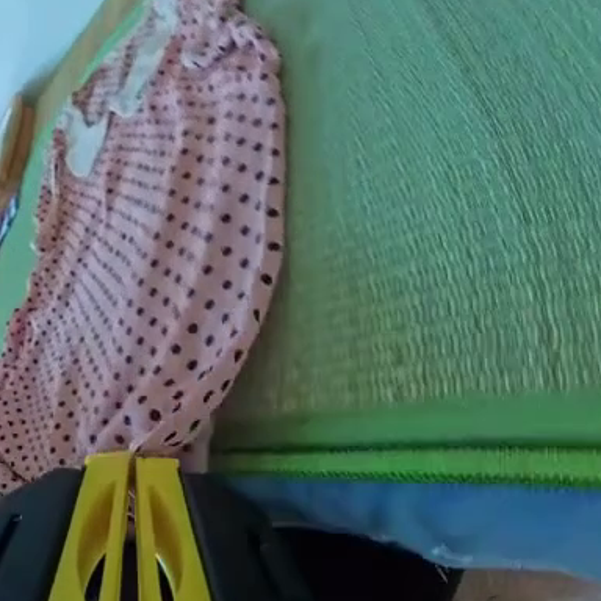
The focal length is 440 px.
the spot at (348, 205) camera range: 30 cm
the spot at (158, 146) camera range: 53 cm
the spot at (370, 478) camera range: 21 cm
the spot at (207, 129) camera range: 45 cm
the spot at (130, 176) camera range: 56 cm
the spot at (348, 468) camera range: 22 cm
